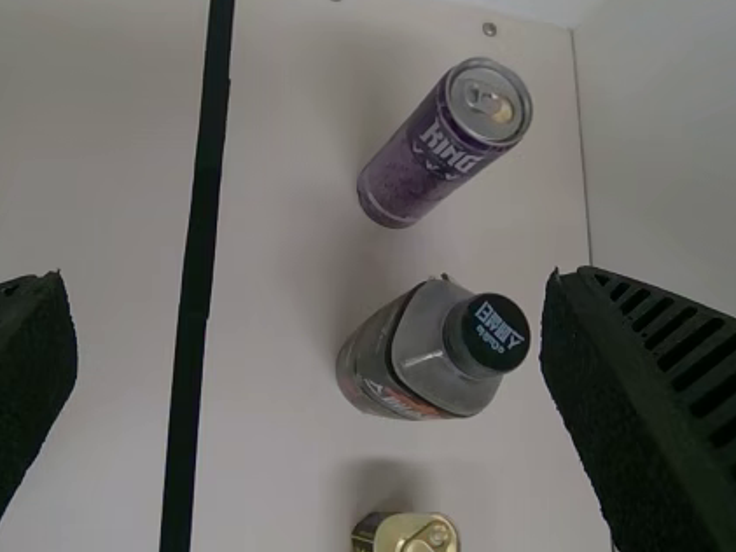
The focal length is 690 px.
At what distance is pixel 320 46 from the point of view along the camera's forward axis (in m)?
0.529

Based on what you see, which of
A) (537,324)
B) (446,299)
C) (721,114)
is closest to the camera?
(446,299)

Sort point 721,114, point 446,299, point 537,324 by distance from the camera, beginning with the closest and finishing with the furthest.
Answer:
point 446,299 < point 721,114 < point 537,324

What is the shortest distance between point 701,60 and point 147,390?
1.416 ft

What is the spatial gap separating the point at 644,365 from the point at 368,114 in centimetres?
46.7

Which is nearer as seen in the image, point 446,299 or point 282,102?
point 446,299

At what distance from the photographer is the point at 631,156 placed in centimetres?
53.3

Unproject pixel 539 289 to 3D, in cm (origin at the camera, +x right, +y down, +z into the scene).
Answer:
(13.4, 1.0, 54.1)

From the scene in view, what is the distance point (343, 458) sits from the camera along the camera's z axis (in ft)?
1.503

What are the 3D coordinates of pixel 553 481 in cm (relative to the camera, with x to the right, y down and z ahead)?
(13.4, 14.8, 50.4)

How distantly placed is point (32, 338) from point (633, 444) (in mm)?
80

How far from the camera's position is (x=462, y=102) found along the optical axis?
0.375 m

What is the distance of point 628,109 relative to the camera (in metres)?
0.539

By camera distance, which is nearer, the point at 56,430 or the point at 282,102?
the point at 56,430

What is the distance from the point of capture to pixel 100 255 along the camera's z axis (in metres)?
0.437

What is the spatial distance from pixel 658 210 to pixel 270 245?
28.3 cm

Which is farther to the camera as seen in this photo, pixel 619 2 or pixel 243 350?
pixel 619 2

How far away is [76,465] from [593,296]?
0.384m

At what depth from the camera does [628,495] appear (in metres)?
0.080

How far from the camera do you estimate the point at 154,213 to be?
45.5 centimetres

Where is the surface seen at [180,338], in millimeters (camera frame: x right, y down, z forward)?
(-120, 40, 442)

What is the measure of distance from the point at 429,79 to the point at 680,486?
52.1 cm

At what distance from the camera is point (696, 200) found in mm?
467
